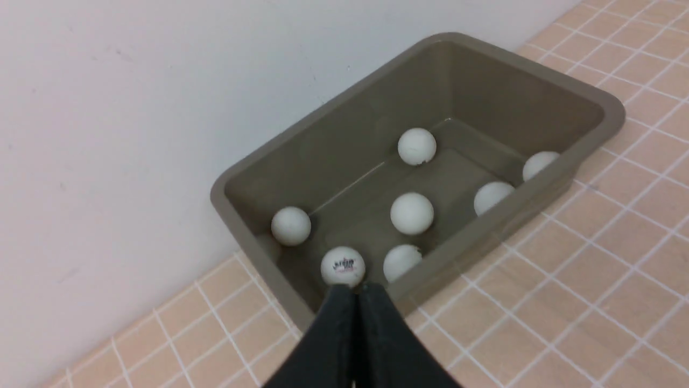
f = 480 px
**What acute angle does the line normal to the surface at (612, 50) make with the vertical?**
0 deg

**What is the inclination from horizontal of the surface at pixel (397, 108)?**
86 deg

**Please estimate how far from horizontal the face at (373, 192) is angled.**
2 deg

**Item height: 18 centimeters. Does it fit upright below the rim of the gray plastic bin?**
Nope

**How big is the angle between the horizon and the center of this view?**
46 deg

